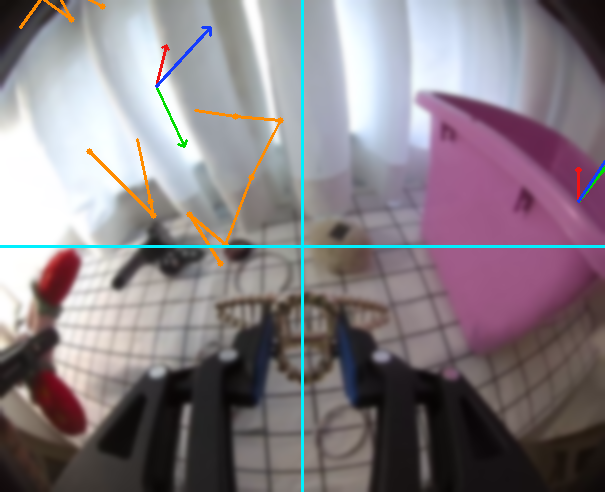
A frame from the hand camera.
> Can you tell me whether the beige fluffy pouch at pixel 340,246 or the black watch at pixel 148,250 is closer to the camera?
The beige fluffy pouch.
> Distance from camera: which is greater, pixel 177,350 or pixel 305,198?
Pixel 305,198 is farther.
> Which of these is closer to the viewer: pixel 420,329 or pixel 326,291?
The closer one is pixel 420,329.
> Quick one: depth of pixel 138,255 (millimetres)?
Roughly 287 millimetres from the viewpoint.
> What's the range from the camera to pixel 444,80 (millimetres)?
Maybe 212 millimetres.
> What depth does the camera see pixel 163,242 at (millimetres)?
That's 297 millimetres.
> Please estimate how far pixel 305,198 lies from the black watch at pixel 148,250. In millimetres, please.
About 239 millimetres apart.
